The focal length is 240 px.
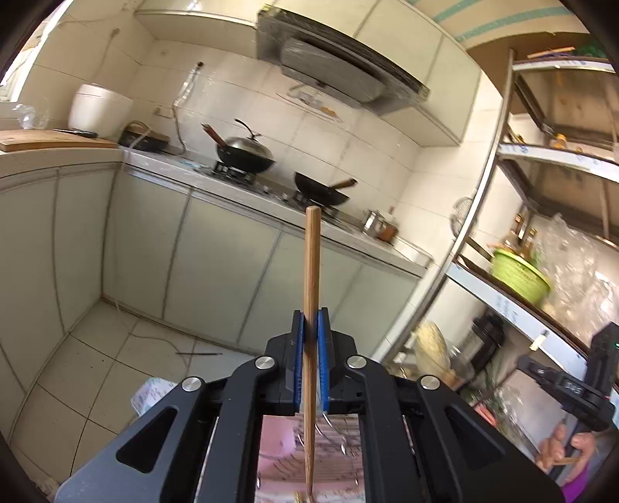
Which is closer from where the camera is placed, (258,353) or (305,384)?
(305,384)

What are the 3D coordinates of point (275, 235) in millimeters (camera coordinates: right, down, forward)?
(-142, -77, 943)

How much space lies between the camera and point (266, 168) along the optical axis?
112.8 centimetres

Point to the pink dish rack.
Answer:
(286, 461)

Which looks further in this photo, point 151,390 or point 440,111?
point 440,111

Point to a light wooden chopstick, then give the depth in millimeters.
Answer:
(312, 267), 127 millimeters

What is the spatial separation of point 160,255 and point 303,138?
1045 millimetres

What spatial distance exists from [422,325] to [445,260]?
0.651 ft

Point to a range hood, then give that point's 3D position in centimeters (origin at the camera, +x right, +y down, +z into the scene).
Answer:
(341,74), at (16.5, -98.5, 101.5)

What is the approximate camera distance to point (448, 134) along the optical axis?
108.5 cm

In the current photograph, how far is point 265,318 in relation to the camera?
107.3cm

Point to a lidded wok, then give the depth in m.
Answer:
(245, 154), 0.989 m

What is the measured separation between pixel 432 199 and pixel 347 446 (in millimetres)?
1335

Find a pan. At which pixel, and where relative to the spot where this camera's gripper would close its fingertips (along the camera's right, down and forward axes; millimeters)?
(320, 192), offset (47, -332, 984)

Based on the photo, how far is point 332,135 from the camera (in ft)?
4.47

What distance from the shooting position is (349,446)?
33.9 cm

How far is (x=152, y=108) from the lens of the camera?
3.432 feet

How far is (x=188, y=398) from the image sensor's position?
0.06 m

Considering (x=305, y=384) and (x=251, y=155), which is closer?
(x=305, y=384)

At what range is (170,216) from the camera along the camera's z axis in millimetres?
824

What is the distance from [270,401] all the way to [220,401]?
0.02m

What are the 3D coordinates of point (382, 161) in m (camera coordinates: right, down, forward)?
(0.486, -0.632, 1.479)
